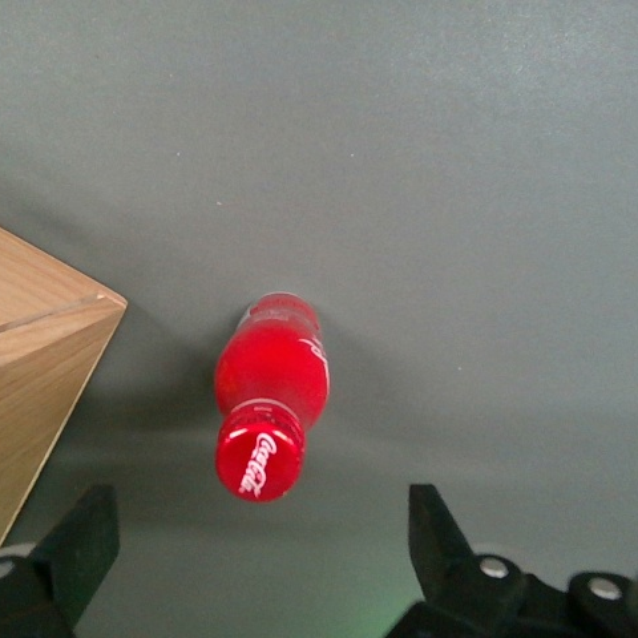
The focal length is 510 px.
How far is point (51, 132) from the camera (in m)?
0.31
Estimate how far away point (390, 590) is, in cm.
38.1
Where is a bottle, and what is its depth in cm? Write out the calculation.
Location: (273, 378)
Edge pixels: (215, 396), (327, 396)
Size in pixels = 327 − 215 = 112 px
Real size ≈ 4.9 cm
Distance from the camera = focal length × real size ÷ size in pixels = 510 × 4.9 ÷ 112 = 22.3 cm
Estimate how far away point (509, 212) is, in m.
0.32
